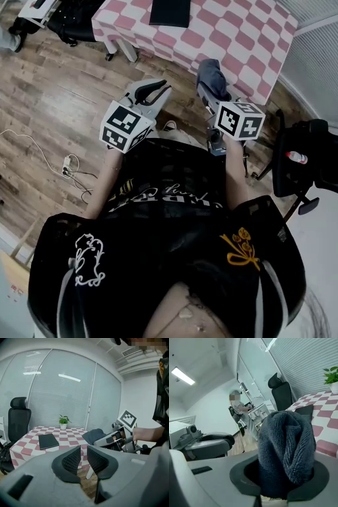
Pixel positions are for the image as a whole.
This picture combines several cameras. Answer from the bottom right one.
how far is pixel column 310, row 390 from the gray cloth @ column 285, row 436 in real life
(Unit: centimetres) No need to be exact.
Just about 89 centimetres.
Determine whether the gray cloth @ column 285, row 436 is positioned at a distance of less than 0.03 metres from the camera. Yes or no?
No.
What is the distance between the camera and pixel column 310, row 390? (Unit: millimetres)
Roughly 595 millimetres.
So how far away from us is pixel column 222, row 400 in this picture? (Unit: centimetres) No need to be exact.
I'd say 361 centimetres.
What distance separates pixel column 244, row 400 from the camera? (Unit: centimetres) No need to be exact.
Its depth is about 376 centimetres.
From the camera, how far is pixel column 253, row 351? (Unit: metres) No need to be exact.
Depth: 1.03 metres.
